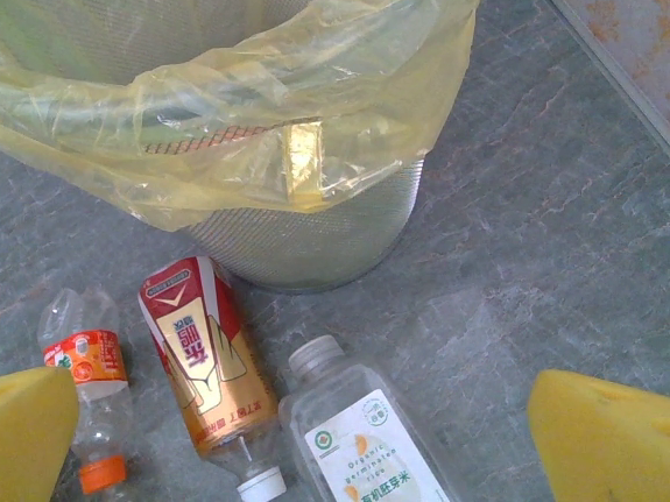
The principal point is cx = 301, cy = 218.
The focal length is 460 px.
Query: Please determine the vector pointing from the gripper's fingertips to the red-and-gold bottle, with components in millimetres along the camera axes (x right, y down, z forward).
Result: [-68, 70, 225]
